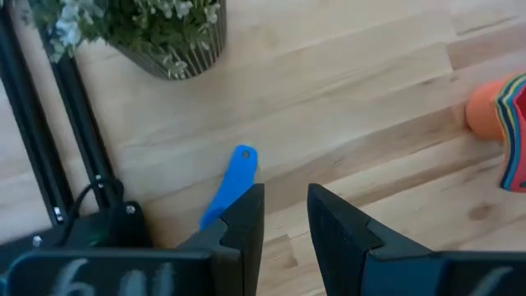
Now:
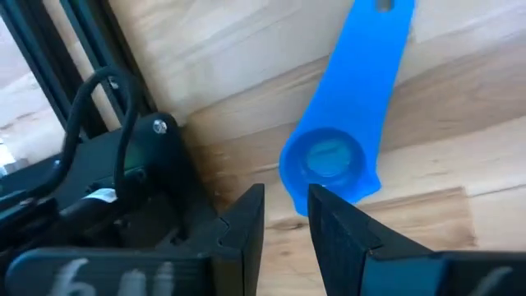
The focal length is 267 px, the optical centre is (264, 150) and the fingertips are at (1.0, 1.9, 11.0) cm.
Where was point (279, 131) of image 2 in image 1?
[198, 211]
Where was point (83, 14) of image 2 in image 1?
[89, 145]
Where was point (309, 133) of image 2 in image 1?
[216, 209]
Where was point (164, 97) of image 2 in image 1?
[129, 194]
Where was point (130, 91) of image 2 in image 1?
[114, 188]
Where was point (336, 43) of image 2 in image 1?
[226, 170]
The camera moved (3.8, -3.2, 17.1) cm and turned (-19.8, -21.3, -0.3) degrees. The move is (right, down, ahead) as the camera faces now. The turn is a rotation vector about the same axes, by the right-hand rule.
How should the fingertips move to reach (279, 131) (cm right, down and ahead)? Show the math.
Match in image 1: (198, 211)
Lens distortion: small
Corrected for the turn = (198, 211) rotated by (19.8, 21.3, 0.3) degrees = (300, 116)
Parallax in x = 300 − 279 = 21 px
Pixels from centre = 300 − 264 = 36 px
Depth = (focal length × move right − pixels from centre × move ahead) / parallax = (267 × 3.8 − 36 × 17.1) / 21 = (1014.6 − 615.6) / 21 = 399 / 21 = 19.0 cm
Right of the camera = (x − centre x) × depth / focal length = (279 − 264) × 19.0 / 267 = 1.1 cm
Down from the camera = (y − centre y) × depth / focal length = (131 − 150) × 19.0 / 267 = -1.4 cm
From the fingertips = (right, down, depth) − fingertips = (1.1, -1.4, 19.0) − (1.0, 1.9, 11.0) = (0.1, -3.3, 8.0) cm
Between the fingers? no
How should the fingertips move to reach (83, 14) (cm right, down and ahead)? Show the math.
Match in image 1: (89, 145)
Lens distortion: small
Corrected for the turn = (89, 145) rotated by (19.8, 21.3, 0.3) degrees = (202, 55)
Parallax in x = 202 − 83 = 119 px
Pixels from centre = 202 − 264 = -62 px
Depth = (focal length × move right − pixels from centre × move ahead) / parallax = (267 × 3.8 − (-62) × 17.1) / 119 = (1014.6 − (-1060.2)) / 119 = 2074.8 / 119 = 17.4 cm
Right of the camera ≈ -12.0 cm
Down from the camera ≈ -9.0 cm
From the fingertips = (right, down, depth) − fingertips = (-12.0, -9.0, 17.4) − (1.0, 1.9, 11.0) = (-13.0, -10.9, 6.4) cm
Between the fingers? no
